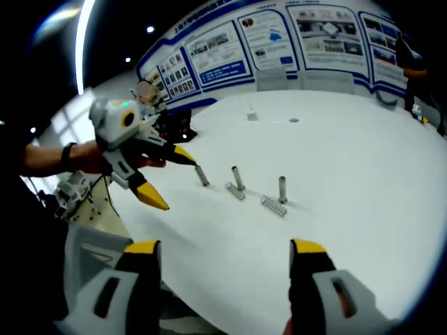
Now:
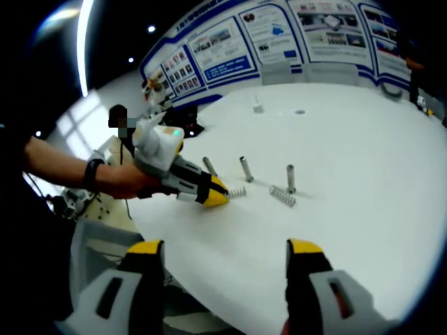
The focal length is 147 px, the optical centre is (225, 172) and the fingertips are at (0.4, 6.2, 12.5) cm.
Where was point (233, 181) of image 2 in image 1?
[225, 190]
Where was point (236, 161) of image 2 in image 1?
[228, 170]
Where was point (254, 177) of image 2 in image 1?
[246, 187]
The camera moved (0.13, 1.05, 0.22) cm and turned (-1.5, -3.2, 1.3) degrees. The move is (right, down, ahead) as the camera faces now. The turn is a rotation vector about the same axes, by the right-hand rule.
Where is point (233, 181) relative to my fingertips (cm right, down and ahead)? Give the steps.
Same point in image 1: (225, 190)
Lens distortion: small
Corrected for the turn = (225, 190) rotated by (1.5, 3.2, -1.3) degrees = (234, 186)
Disparity in y = 186 - 181 = 5 px, too small to triangulate
Depth: about 31.9 cm
Right of the camera = (x - centre x) * depth / focal length = (233 - 225) * 31.9 / 147 = 1.7 cm
Down from the camera = (y - centre y) * depth / focal length = (181 - 172) * 31.9 / 147 = 2.0 cm
From the fingertips = (right, down, depth) - fingertips = (1.7, 2.0, 31.9) - (0.4, 6.2, 12.5) = (1.3, -4.2, 19.4) cm
Between the fingers? no
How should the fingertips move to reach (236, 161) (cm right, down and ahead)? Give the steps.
Same point in image 1: (228, 170)
Lens distortion: small
Corrected for the turn = (228, 170) rotated by (1.5, 3.2, -1.3) degrees = (236, 166)
Disparity in y = 166 - 161 = 5 px, too small to triangulate
Depth: about 37.2 cm
Right of the camera = (x - centre x) * depth / focal length = (236 - 225) * 37.2 / 147 = 2.8 cm
Down from the camera = (y - centre y) * depth / focal length = (161 - 172) * 37.2 / 147 = -2.8 cm
From the fingertips = (right, down, depth) - fingertips = (2.8, -2.8, 37.2) - (0.4, 6.2, 12.5) = (2.4, -9.0, 24.7) cm
Between the fingers? no
